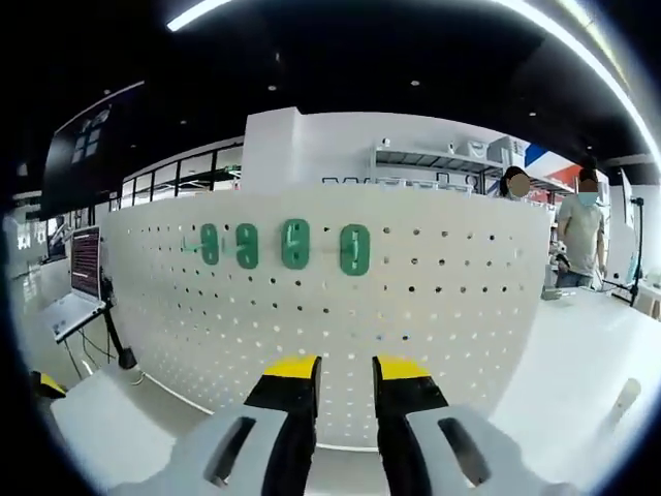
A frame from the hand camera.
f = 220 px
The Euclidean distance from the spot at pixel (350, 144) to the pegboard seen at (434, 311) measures 275.4 cm.
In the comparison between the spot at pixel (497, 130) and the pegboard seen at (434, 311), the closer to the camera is the pegboard seen at (434, 311).
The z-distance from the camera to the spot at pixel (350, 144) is 253.3 cm.
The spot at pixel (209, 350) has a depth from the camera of 23.2 cm.
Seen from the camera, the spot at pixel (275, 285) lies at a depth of 20.2 cm.
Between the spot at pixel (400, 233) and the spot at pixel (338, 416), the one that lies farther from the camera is the spot at pixel (338, 416).
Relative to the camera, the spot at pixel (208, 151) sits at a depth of 327.4 cm.
